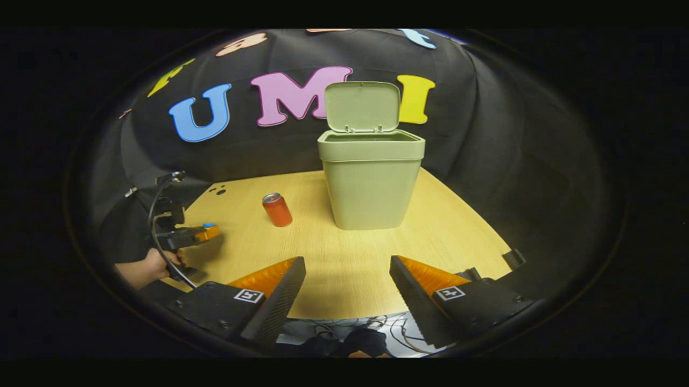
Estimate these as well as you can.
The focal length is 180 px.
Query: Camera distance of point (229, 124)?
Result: ~51.1 cm.
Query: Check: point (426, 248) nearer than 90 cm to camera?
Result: Yes.
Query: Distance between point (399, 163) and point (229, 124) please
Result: ~66.2 cm.
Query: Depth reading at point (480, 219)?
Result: ~45.3 cm.
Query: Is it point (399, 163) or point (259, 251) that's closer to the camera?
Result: Point (399, 163).
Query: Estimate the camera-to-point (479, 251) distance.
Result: ~34.1 cm.
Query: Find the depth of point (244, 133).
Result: ~57.0 cm.
